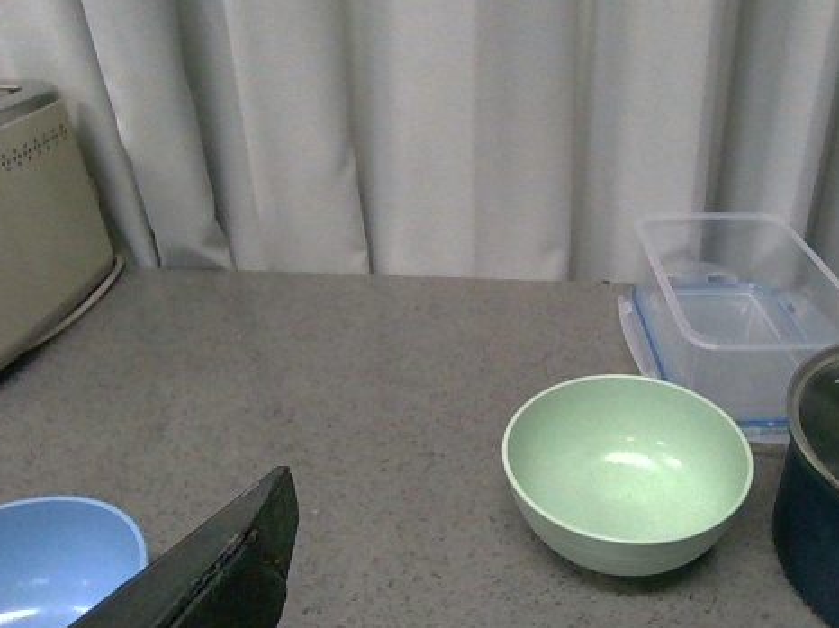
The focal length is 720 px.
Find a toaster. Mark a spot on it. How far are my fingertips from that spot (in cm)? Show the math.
Where the fingertips would meet: pixel (575, 484), depth: about 10.0 cm
Toaster: pixel (27, 252), depth: about 57.6 cm
Ahead = object depth - fingertip depth = 57.6 - 10.0 = 47.6 cm
Right of the fingertips: about -40.6 cm
Down from the fingertips: about -8.0 cm
Distance = sqrt(ahead^2 + right^2 + down^2) = sqrt(47.6^2 + (-40.6)^2 + (-8.0)^2) = 63.1 cm
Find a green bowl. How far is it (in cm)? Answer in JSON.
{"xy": [629, 468], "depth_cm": 45.0}
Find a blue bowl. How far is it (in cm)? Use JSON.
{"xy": [27, 565], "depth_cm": 36.8}
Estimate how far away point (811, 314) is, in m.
0.600
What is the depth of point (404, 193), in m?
0.658
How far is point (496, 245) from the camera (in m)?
0.680
